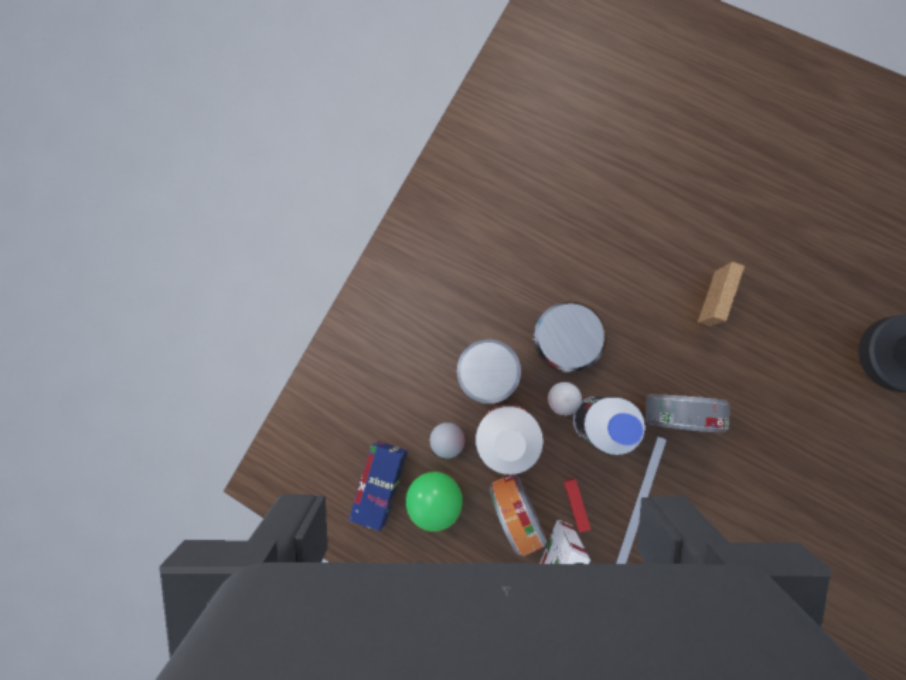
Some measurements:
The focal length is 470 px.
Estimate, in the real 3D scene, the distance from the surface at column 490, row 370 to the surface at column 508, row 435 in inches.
2.7
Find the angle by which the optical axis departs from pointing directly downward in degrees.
8
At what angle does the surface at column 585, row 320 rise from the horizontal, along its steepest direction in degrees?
0
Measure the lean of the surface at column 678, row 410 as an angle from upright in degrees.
60
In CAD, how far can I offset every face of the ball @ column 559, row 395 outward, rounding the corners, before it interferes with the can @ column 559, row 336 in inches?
0.5
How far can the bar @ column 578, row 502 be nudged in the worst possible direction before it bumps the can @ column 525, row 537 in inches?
1.7
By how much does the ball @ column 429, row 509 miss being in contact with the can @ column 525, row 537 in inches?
1.4
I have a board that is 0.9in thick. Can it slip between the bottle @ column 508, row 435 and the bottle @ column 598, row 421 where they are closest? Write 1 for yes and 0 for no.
1
